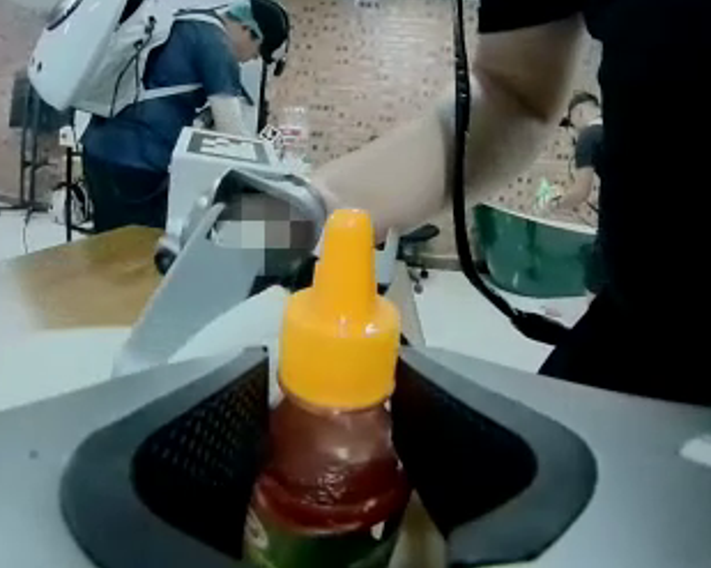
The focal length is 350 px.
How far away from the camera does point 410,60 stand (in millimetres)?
2615

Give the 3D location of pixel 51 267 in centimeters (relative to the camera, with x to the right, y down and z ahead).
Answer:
(-42.8, 0.3, 40.1)

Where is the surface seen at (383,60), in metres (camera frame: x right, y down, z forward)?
(0.272, -1.939, 2.626)

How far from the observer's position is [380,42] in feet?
8.442

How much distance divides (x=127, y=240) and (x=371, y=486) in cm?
65.4

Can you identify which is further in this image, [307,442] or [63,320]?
[63,320]

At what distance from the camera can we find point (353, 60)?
2634mm

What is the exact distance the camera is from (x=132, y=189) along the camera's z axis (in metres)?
0.822

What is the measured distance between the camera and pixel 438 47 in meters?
2.563

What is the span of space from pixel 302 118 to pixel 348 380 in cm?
283.4

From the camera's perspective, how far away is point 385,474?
95mm

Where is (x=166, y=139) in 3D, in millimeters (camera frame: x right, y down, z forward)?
(-511, -368, 796)

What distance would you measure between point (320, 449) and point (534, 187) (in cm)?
334.3

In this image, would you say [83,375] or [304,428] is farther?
[83,375]

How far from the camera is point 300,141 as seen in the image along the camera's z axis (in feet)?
8.491

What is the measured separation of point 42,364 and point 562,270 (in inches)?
113.09

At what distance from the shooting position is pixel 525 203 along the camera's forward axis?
2.923m

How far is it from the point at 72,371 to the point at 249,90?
1.389 m

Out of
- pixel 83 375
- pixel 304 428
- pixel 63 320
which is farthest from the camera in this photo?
pixel 63 320

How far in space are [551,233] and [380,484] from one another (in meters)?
2.691

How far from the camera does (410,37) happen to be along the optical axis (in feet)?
8.364

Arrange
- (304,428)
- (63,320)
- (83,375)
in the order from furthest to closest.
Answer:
(63,320)
(83,375)
(304,428)
